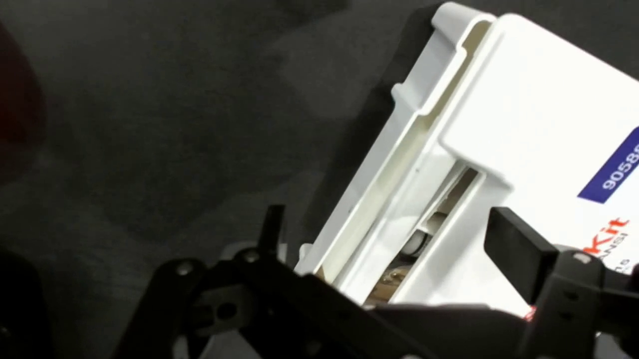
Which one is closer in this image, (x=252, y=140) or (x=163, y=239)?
(x=252, y=140)

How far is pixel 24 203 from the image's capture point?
22.1 centimetres

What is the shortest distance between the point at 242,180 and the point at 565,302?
179mm

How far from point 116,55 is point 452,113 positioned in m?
0.160

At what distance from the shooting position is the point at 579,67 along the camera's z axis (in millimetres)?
144

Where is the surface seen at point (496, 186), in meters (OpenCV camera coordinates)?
(0.083, 0.003, 0.173)

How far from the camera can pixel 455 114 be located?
0.156 meters

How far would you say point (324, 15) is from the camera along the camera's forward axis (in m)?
0.177

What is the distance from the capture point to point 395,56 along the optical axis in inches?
7.55

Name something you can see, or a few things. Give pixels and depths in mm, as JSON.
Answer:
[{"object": "purple label", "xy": [594, 190], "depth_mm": 171}]

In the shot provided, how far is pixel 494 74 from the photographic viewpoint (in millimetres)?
146

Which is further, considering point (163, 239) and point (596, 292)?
point (163, 239)

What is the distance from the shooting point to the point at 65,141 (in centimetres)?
20.1

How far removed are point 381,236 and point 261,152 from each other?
0.281ft

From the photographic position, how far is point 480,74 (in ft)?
0.482

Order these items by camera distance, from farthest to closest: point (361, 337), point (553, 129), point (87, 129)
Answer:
point (87, 129) > point (553, 129) > point (361, 337)

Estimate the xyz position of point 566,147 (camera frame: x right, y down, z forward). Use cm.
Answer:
(10.6, -1.4, 15.8)

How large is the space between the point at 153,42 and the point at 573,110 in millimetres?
190
